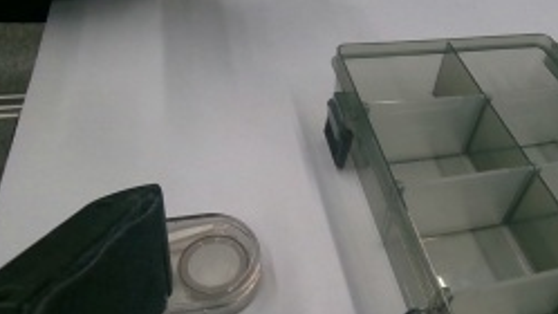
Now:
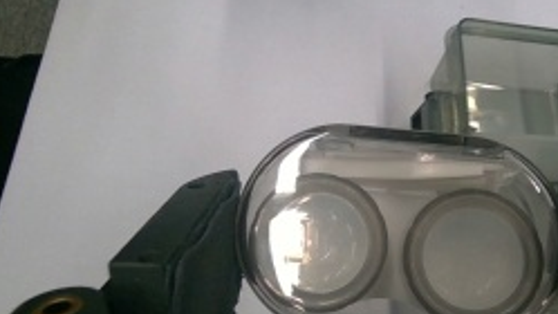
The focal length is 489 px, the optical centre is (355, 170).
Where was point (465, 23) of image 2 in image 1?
[341, 49]
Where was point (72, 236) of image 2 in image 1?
hidden
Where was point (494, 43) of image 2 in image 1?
[370, 60]
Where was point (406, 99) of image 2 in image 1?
[320, 123]
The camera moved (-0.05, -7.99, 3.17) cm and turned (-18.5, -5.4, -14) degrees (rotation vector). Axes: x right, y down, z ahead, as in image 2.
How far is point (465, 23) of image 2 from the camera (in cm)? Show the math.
Same point in image 1: (341, 49)
Lens distortion: small
Corrected for the turn = (341, 49) rotated by (18.5, 5.4, 14) degrees = (444, -133)
Parallax in y = -133 - 23 = -156 px
Pixels from centre = -133 - 170 = -303 px
Depth = (focal length · move down - pixels from centre · move ahead) / parallax = (489 · (-7.99) - (-303) · 3.17) / (-156) = (-3907.11 - (-960.51)) / (-156) = -2946.6 / (-156) = 18.9 cm
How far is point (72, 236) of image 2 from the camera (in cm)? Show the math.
Same point in image 1: hidden, so can't triangulate
Depth by eye ≈ 17.7 cm
